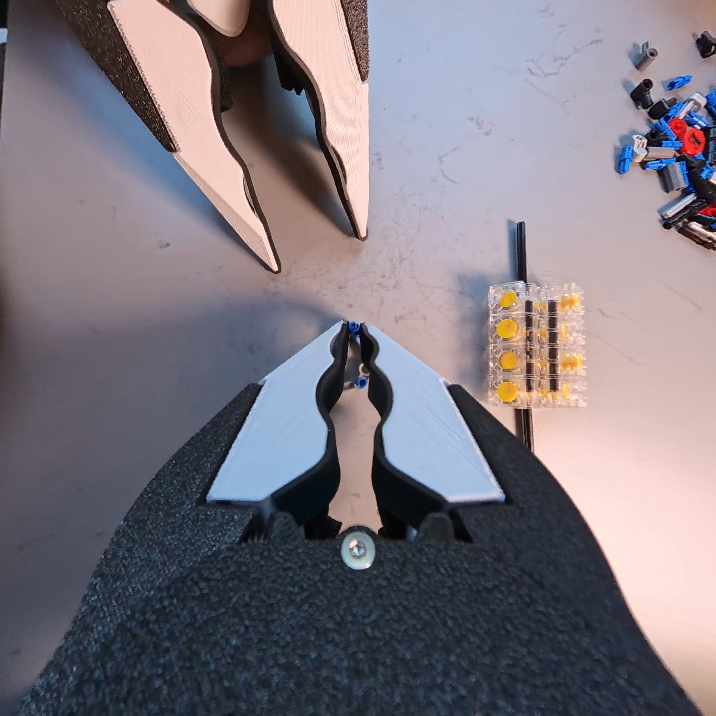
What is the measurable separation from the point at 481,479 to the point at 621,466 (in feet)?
0.54

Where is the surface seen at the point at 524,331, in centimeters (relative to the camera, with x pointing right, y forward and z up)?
(8.6, 15.5, 1.4)

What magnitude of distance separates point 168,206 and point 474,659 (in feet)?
0.73

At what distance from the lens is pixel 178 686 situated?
0.04 metres

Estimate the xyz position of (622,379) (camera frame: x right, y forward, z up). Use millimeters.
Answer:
(156, 177, -13)

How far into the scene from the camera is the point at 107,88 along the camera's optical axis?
0.18m

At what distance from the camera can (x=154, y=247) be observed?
0.17 m

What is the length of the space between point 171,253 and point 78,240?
51 millimetres

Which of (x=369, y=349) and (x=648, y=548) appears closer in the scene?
(x=369, y=349)

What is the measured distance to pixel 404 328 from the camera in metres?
0.17

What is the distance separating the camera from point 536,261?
18.1cm

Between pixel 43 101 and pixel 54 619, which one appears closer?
pixel 54 619

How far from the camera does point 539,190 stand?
0.18 metres

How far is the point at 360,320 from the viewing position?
0.17 metres

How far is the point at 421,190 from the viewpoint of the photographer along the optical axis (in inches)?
7.15

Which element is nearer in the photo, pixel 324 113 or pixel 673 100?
pixel 324 113

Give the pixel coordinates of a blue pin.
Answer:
(353, 327)

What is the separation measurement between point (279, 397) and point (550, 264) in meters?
0.18
